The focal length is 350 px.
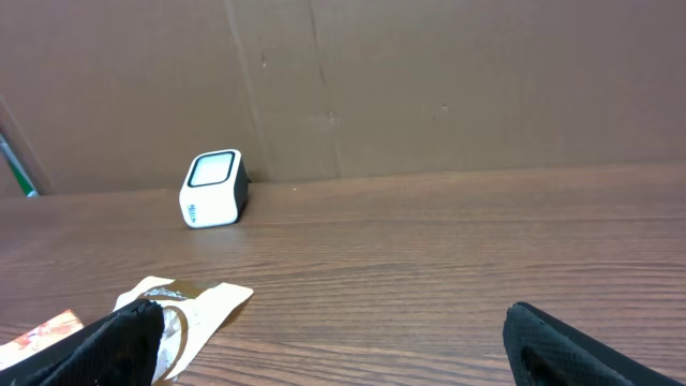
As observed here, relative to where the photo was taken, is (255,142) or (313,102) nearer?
(313,102)

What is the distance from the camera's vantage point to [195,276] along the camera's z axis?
443 millimetres

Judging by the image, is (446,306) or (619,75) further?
(619,75)

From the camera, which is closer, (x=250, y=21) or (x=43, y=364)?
(x=43, y=364)

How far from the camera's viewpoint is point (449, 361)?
28.2cm

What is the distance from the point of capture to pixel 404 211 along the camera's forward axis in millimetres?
508

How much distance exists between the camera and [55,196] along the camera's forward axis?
0.83 m

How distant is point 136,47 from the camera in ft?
2.10

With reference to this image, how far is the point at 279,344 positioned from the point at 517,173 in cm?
45.1

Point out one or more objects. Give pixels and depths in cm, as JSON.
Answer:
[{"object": "cardboard wall", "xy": [429, 86], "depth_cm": 55.1}]

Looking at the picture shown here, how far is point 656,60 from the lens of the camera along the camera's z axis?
0.47 m

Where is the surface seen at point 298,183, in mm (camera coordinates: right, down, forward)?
(-79, -15, 665)

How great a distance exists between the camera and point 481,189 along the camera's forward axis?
20.91 inches

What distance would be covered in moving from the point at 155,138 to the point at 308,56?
1.259 feet

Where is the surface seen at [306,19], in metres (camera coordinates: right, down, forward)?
(-0.053, -0.271, 0.547)

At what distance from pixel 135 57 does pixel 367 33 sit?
442mm

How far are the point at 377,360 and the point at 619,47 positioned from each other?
52.1 centimetres

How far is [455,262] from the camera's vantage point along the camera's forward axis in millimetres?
392
